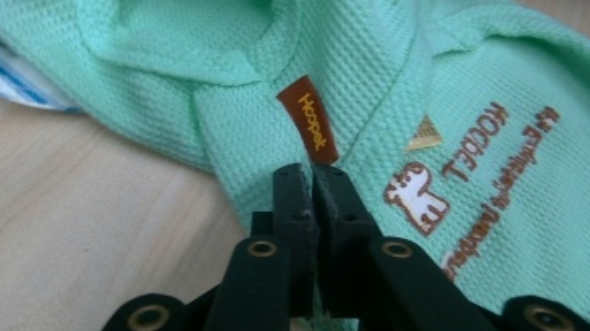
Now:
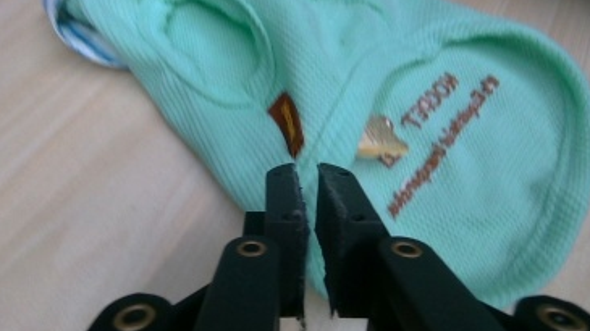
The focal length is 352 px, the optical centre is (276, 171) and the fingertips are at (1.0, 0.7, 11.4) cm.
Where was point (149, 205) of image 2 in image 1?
[107, 246]
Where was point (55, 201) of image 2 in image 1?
out of view
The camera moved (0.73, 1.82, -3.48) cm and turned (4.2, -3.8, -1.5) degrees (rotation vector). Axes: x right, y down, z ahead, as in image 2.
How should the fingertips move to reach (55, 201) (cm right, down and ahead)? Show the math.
Same point in image 1: out of view, so can't triangulate
Estimated depth ≈ 14.2 cm
Right of the camera = (x − centre x) × depth ÷ focal length = (55 − 276) × 14.2 ÷ 352 = -8.9 cm
Down from the camera = (y − centre y) × depth ÷ focal length = (201 − 171) × 14.2 ÷ 352 = 1.2 cm
Offset = (right, down, depth) − fingertips = (-8.9, 1.2, 14.2) − (1.0, 0.7, 11.4) = (-9.9, 0.5, 2.8) cm
If I closed now, would that point be between the fingertips? no
